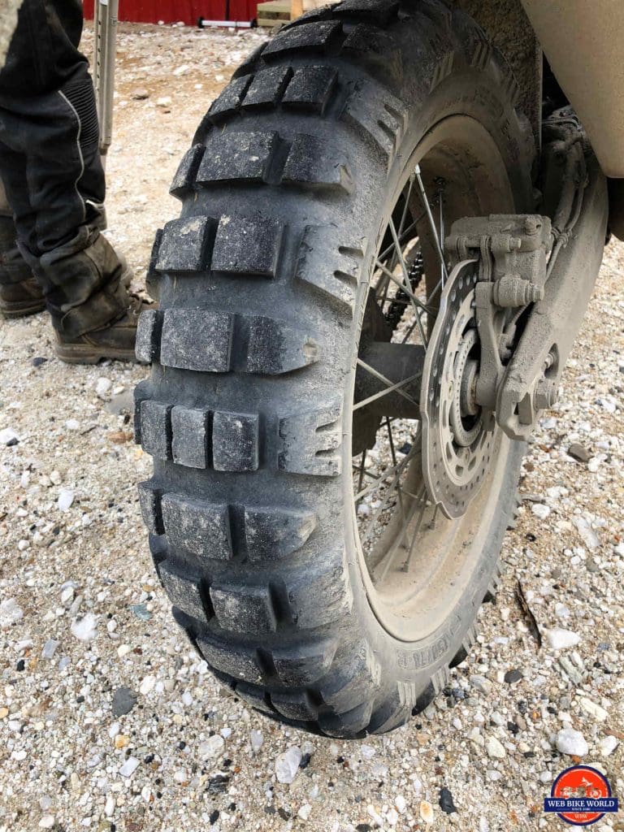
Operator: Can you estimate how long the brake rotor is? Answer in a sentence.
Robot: I make the brake rotor about 22.8 cm.
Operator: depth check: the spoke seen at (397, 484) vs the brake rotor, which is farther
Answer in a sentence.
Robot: The spoke is deeper.
